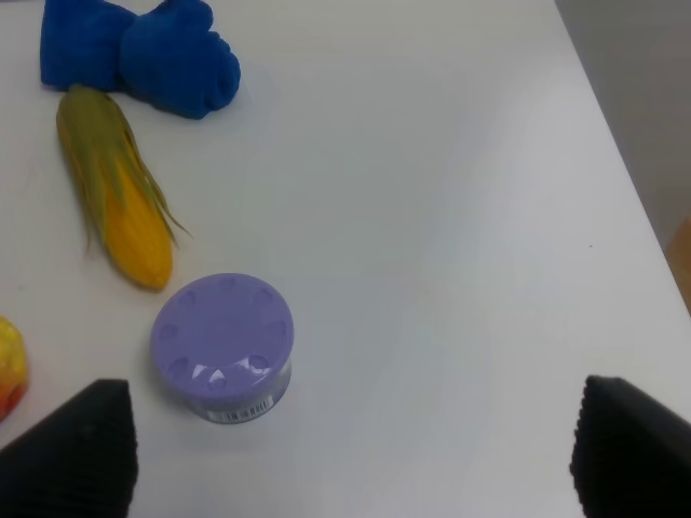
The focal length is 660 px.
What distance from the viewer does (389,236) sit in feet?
1.589

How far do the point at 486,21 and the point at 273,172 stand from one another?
27.8 centimetres

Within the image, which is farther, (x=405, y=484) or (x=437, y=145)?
(x=437, y=145)

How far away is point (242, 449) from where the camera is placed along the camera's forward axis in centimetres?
38.8

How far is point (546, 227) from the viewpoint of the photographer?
0.486 metres

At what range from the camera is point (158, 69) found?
0.528 metres

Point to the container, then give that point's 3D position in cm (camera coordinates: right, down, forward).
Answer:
(224, 345), at (-6.8, 4.7, 35.9)

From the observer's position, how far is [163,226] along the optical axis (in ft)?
1.558

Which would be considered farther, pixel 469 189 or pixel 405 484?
pixel 469 189

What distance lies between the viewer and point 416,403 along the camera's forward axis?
40.3 cm

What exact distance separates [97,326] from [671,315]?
380 mm

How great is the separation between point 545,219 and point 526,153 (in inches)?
2.79

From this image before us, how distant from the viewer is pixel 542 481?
1.218 feet

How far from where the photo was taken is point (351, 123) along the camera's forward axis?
561 millimetres

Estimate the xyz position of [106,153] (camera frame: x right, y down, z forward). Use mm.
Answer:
(-180, -79, 493)

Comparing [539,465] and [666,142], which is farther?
[666,142]

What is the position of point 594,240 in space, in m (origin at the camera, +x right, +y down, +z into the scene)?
(0.178, -0.015, 0.478)

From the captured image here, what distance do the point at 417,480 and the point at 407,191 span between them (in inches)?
8.90
